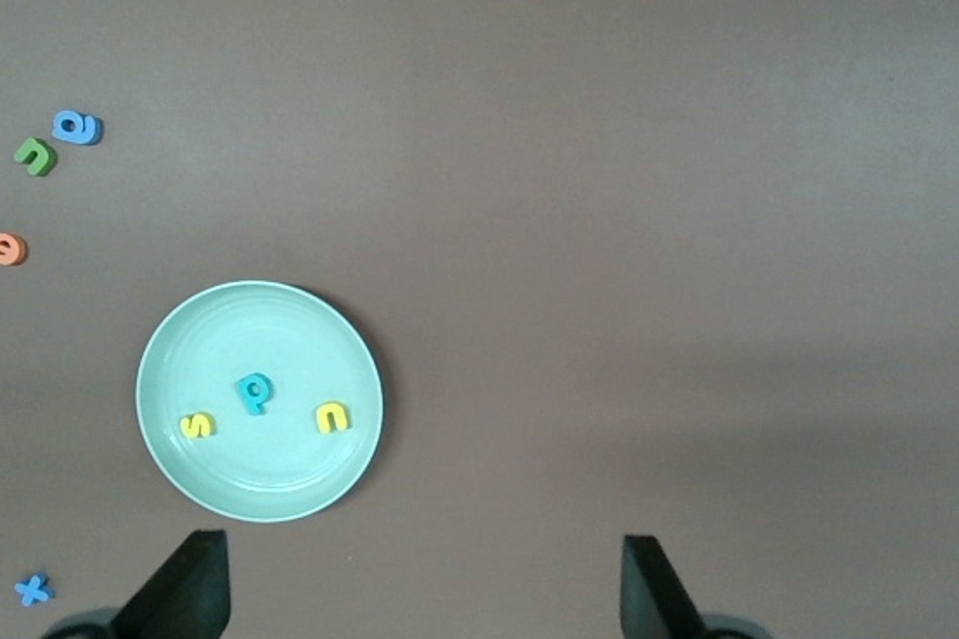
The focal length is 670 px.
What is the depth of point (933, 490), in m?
0.555
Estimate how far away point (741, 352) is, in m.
0.545
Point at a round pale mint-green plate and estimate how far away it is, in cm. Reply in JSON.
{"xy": [269, 466], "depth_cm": 56.3}
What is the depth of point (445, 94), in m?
0.524
